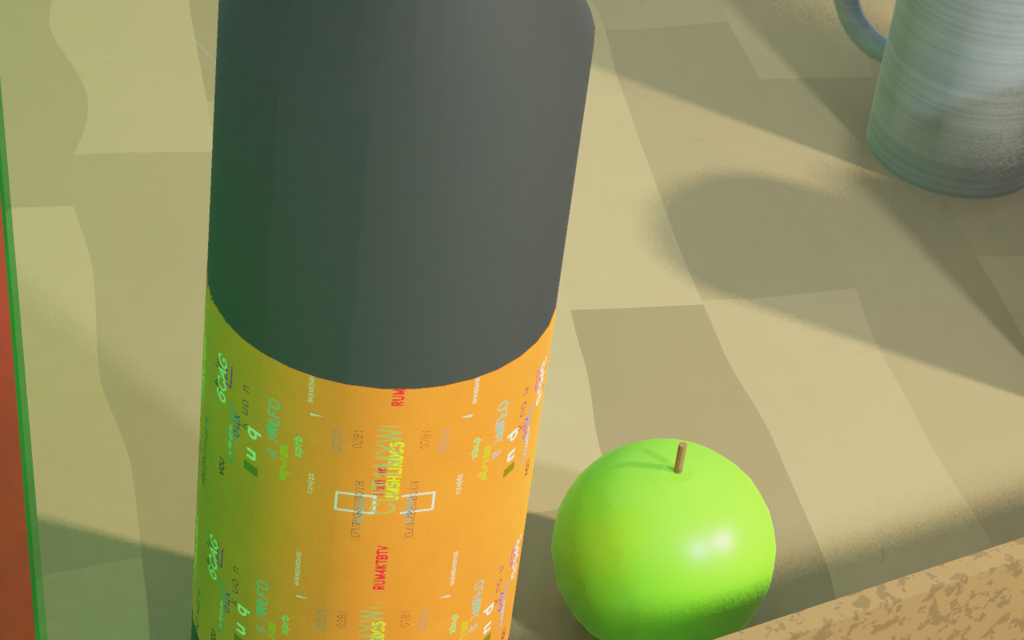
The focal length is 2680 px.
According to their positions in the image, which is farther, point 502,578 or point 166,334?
point 166,334

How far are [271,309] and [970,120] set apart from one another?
423mm

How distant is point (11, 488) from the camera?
6.446 ft

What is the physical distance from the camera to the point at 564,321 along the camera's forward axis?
920 mm

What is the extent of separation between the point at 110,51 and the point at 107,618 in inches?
12.10

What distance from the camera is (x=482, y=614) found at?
0.704 metres

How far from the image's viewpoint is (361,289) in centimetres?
61.9

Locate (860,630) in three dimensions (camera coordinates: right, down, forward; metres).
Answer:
(0.084, 0.075, 0.649)

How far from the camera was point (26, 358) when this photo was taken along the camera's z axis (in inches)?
34.44

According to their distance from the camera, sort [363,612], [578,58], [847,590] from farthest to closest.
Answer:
[847,590], [363,612], [578,58]

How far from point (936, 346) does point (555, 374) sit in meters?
0.138

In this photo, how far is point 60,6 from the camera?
3.430 feet

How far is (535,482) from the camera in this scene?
0.852m

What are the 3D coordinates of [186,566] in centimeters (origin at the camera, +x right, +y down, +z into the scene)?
(-9.8, 7.4, 80.6)

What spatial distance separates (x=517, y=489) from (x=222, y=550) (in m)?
0.078

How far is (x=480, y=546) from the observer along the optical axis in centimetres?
68.5

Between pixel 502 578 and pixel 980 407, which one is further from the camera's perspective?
pixel 980 407

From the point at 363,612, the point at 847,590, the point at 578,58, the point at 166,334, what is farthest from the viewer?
the point at 166,334

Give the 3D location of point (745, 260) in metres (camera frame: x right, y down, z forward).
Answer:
(0.084, -0.021, 0.960)

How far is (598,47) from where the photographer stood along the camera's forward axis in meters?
1.063

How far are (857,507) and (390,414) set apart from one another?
0.261 m

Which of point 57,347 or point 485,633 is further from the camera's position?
point 57,347

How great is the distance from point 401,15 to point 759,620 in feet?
0.964
